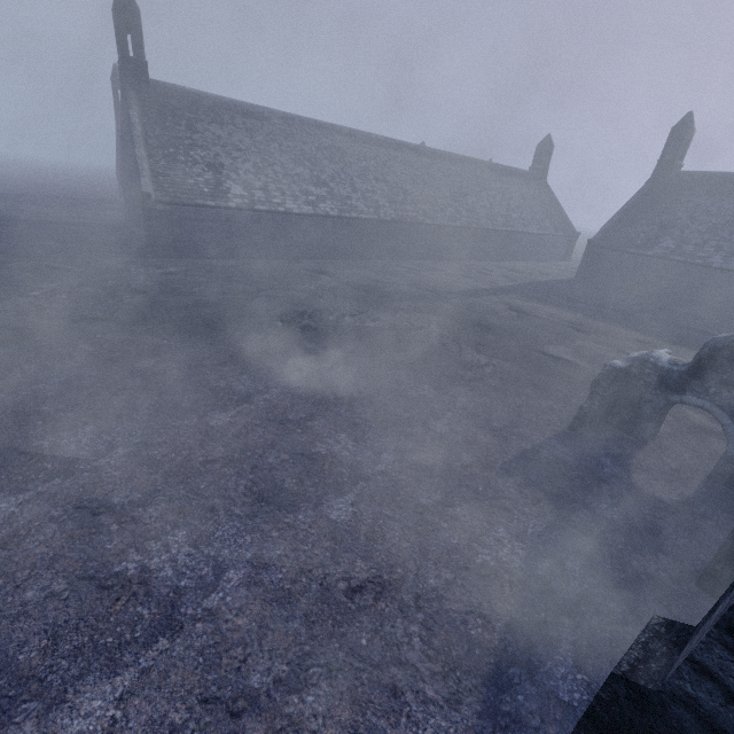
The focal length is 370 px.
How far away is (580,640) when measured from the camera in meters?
4.39

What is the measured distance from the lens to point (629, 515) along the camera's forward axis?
6.39 m

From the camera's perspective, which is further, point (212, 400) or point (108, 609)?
point (212, 400)

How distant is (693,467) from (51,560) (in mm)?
11478

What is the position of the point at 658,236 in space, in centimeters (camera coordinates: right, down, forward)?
(2190, -976, 2753)

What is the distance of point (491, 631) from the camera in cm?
436

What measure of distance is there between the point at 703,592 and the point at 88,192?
233 feet

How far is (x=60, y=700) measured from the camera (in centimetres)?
336

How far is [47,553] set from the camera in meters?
4.58

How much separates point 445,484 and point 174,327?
9586 millimetres

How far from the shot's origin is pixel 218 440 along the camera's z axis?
22.6ft

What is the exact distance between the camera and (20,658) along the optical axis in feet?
11.8

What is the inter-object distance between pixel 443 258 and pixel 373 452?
2877cm

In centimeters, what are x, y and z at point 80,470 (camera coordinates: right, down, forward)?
(-456, 165, 584)

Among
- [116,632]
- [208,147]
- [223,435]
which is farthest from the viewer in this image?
[208,147]

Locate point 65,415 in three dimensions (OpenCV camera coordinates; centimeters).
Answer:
(-577, 93, 703)

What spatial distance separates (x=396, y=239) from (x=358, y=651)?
28.4 meters

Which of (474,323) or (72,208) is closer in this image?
(474,323)

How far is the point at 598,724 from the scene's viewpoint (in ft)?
7.04

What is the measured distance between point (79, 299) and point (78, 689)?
13.0m

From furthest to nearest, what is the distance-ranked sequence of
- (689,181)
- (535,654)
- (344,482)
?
(689,181), (344,482), (535,654)

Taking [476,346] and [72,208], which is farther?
[72,208]

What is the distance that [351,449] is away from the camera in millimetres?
7141
